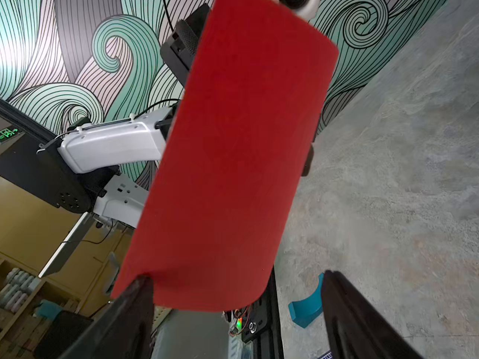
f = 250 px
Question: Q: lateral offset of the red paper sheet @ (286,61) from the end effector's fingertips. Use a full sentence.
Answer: Measured sideways from the fingers, the position of the red paper sheet @ (286,61) is 1.9 cm to the right.

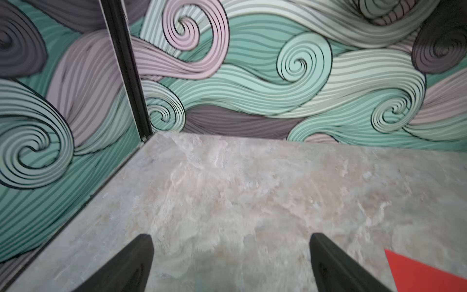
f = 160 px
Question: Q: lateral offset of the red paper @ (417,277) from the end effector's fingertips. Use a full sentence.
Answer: Measured sideways from the fingers, the position of the red paper @ (417,277) is 24.2 cm to the right.

